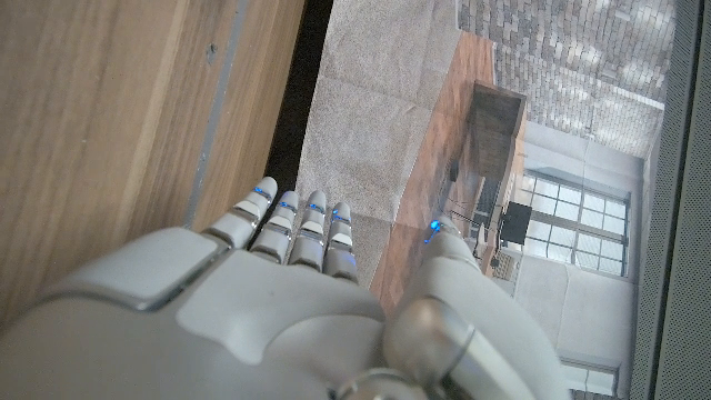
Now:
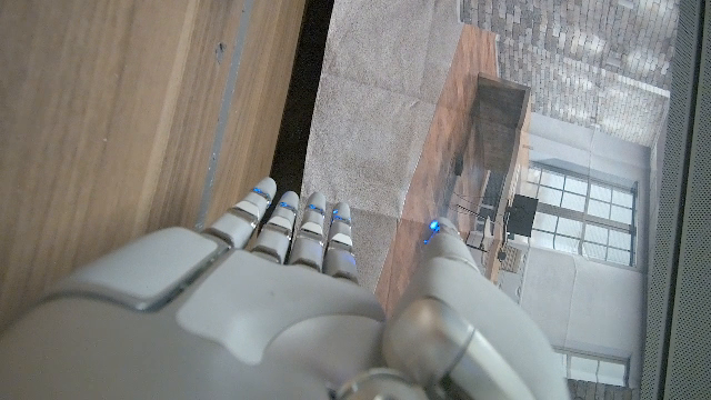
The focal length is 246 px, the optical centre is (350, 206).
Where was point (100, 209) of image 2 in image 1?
[78, 211]
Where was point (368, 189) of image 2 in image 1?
[362, 192]
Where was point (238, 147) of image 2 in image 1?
[230, 148]
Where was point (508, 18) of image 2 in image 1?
[506, 26]
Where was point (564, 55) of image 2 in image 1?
[561, 64]
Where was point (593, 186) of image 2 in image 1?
[587, 195]
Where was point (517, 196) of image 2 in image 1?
[511, 203]
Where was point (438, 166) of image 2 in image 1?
[433, 171]
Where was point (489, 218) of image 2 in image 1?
[483, 225]
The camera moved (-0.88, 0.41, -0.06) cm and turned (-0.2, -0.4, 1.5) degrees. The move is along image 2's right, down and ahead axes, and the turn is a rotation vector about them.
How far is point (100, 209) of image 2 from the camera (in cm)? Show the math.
Match in image 1: (78, 211)
Lens distortion: small
With the camera's turn undone = (78, 211) rotated by (0.2, 0.4, -1.5) degrees = (82, 217)
Disparity in x = 82 - 100 = -18 px
Pixels from centre = 82 - 350 = -268 px
Depth = (focal length * move right - pixels from centre * move ahead) / disparity = (246 * (-0.88) - (-268) * (-0.06)) / (-18) = (-216.48 - 16.08) / (-18) = -232.56 / (-18) = 12.9 cm
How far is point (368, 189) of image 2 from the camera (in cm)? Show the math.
Match in image 1: (362, 192)
Lens distortion: small
With the camera's turn undone = (362, 192) rotated by (0.2, 0.4, -1.5) degrees = (363, 191)
Disparity in x = 363 - 368 = -5 px, too small to triangulate
Estimated depth ~ 46.5 cm
